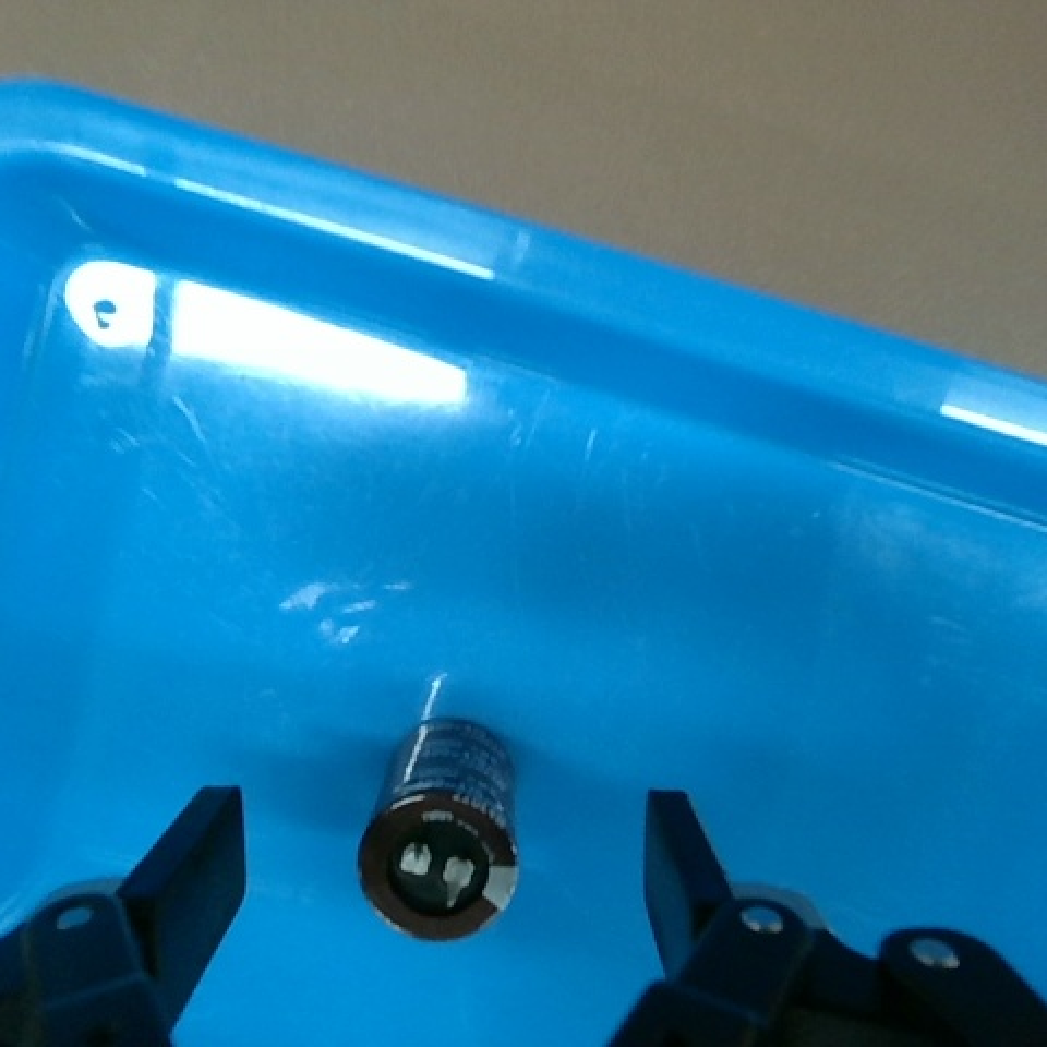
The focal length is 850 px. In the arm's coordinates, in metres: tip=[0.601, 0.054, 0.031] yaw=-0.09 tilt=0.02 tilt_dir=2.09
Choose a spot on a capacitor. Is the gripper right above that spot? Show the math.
Capacitor: pixel (437, 851)
Where the gripper would land: (442, 852)
Error right in the picture ≈ 0.000 m
Error up in the picture ≈ 0.003 m
Picture right, in the arm's axes = (cos(yaw), sin(yaw)) = (cos(-0.09), sin(-0.09)) = (0.996, -0.090)
Picture up, in the arm's axes = (-sin(yaw), cos(yaw)) = (0.090, 0.996)
Move = error right * picture right + error up * picture up = 0.000 * (0.996, -0.090) + 0.003 * (0.090, 0.996) = (0.000, 0.003) m
Target = tip + move = (0.601, 0.054) + (0.000, 0.003) = (0.601, 0.057) m
Length of the move = sqrt(0.000^2 + 0.003^2) = 0.003 m
Lined up (within 0.02 m)? 0.003 < 0.02, so yes
